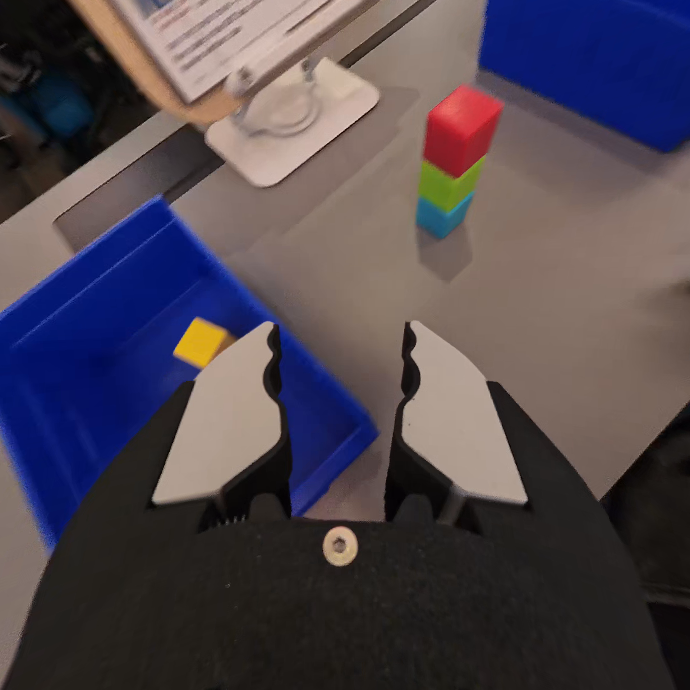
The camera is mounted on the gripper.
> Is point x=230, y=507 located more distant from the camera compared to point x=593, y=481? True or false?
false
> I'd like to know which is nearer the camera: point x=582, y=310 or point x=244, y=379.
Point x=244, y=379 sits closer.
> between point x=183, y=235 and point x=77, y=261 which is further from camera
Point x=183, y=235, it's more distant.
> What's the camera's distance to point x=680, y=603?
Depth: 280 mm.
